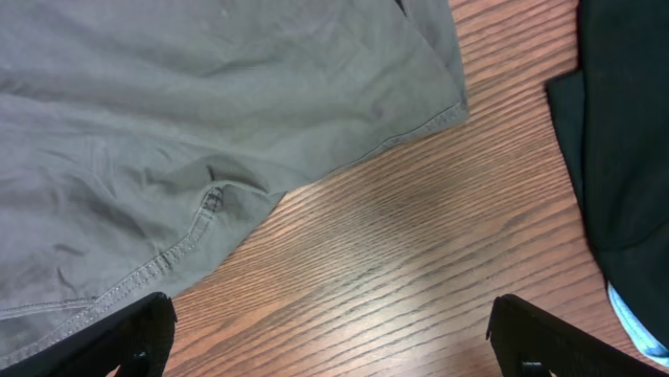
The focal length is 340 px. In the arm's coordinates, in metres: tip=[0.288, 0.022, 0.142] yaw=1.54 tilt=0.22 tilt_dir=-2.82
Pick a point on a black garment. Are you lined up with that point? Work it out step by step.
Black garment: pixel (609, 98)
Where the gripper would land: (349, 189)
Offset right in the image ≈ 0.157 m
Offset up in the image ≈ 0.063 m
Image right, in the arm's axes = (cos(yaw), sin(yaw)) = (cos(1.54), sin(1.54)) = (0.031, 1.000)
Image up, in the arm's axes = (-sin(yaw), cos(yaw)) = (-1.000, 0.031)
Move = offset right × image right + offset up × image up = 0.157 × (0.031, 1.000) + 0.063 × (-1.000, 0.031) = (-0.058, 0.159) m
Goal = tip + move = (0.288, 0.022) + (-0.058, 0.159) = (0.230, 0.181) m
Length of the move = √((-0.058)² + 0.159²) = 0.169 m
Lined up (within 0.02 m)? 0.169 ≥ 0.02, so no
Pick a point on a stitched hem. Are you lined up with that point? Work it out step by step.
Stitched hem: pixel (159, 266)
Where the gripper would land: (349, 189)
Offset right in the image ≈ -0.153 m
Offset up in the image ≈ -0.067 m
Image right, in the arm's axes = (cos(yaw), sin(yaw)) = (cos(1.54), sin(1.54)) = (0.031, 1.000)
Image up, in the arm's axes = (-sin(yaw), cos(yaw)) = (-1.000, 0.031)
Move = offset right × image right + offset up × image up = -0.153 × (0.031, 1.000) + (-0.067) × (-1.000, 0.031) = (0.062, -0.155) m
Goal = tip + move = (0.288, 0.022) + (0.062, -0.155) = (0.350, -0.133) m
Length of the move = √(0.062² + (-0.155)²) = 0.167 m
Lined up (within 0.02 m)? 0.167 ≥ 0.02, so no
